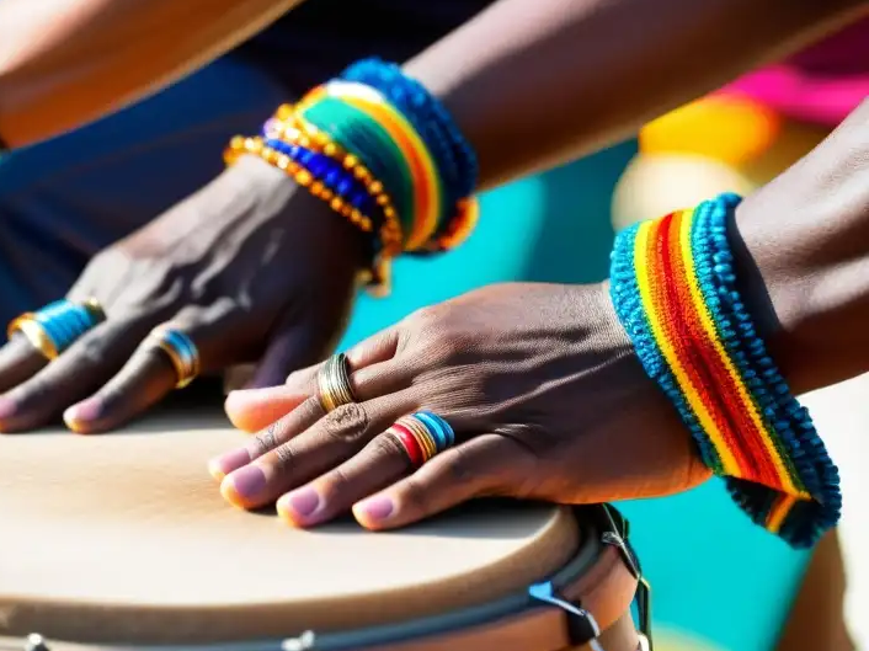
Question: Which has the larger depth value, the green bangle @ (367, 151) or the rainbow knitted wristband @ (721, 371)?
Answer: green bangle

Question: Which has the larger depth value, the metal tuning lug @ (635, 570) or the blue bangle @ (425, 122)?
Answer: blue bangle

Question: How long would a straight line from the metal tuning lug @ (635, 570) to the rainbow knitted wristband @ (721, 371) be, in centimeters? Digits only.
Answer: 6.9

